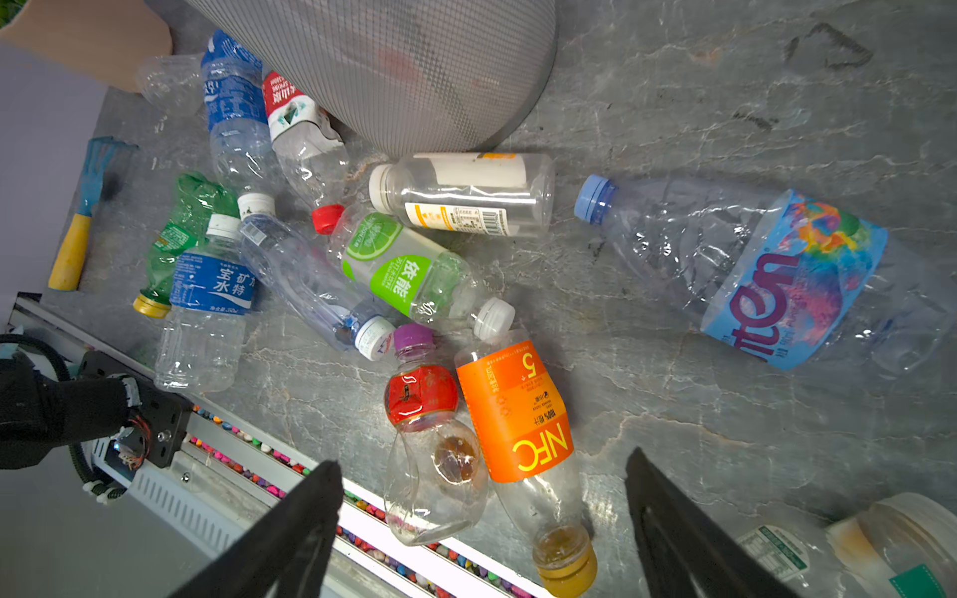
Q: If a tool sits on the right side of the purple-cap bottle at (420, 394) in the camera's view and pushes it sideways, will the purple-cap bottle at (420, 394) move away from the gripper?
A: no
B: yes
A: B
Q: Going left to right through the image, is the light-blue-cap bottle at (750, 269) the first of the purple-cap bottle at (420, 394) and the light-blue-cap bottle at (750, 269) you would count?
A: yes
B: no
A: B
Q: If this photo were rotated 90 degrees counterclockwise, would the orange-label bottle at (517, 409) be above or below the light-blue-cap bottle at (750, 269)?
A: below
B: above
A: A
